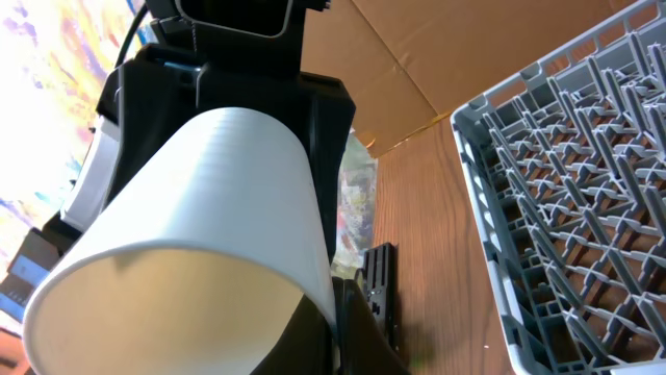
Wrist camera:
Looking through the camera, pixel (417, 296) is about 54.7 cm away.
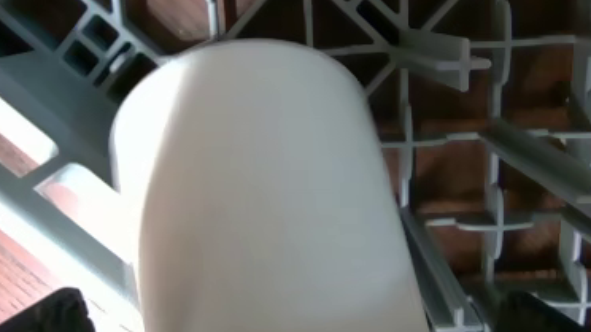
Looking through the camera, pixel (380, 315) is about 9.9 cm away.
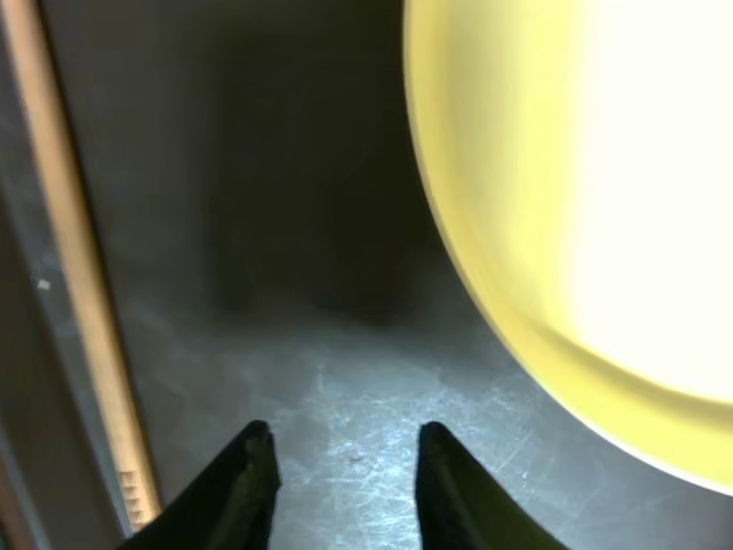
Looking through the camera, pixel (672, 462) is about 10.4 cm away.
